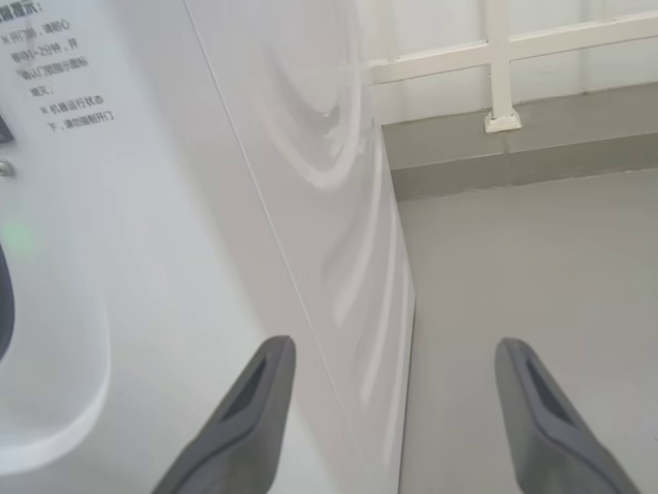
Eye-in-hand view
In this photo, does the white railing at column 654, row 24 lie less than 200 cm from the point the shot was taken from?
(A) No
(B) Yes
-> B
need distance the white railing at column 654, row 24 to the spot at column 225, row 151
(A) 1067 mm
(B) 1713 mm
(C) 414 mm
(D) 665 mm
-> A
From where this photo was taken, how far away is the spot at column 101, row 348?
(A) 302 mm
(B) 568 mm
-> A
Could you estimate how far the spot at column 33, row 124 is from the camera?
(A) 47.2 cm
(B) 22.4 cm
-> B
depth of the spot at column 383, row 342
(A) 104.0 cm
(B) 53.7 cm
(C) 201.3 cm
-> B
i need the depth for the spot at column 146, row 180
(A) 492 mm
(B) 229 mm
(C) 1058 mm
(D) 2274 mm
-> B
